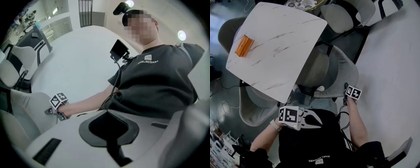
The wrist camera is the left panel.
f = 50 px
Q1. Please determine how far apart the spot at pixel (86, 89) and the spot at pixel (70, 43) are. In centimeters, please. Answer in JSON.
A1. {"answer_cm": 139.8}

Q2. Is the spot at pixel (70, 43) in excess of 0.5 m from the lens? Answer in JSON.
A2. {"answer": true}

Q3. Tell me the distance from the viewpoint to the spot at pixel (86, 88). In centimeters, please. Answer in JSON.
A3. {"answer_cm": 59.5}

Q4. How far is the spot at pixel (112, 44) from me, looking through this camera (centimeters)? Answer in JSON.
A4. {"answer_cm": 103.2}

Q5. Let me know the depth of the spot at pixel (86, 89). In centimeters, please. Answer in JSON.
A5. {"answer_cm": 59.1}

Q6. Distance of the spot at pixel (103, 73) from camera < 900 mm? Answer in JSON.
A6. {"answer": true}

